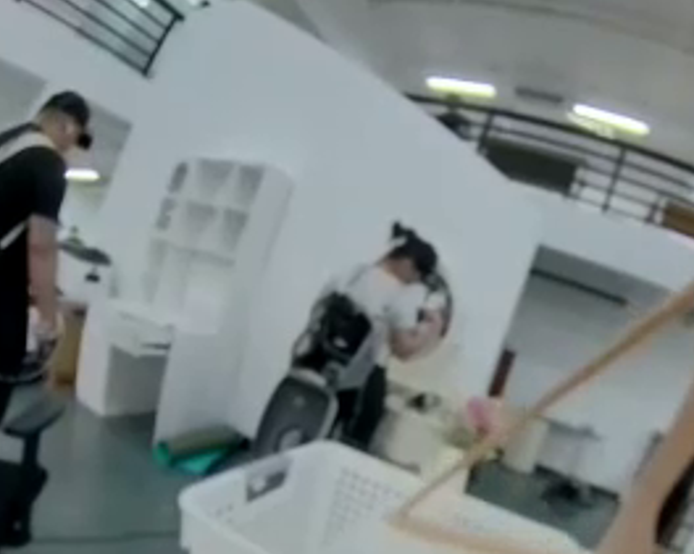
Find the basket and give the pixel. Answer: x=290, y=531
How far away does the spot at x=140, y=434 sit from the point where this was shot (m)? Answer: 2.4 m
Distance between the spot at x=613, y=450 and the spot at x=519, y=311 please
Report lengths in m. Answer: 2.0 m
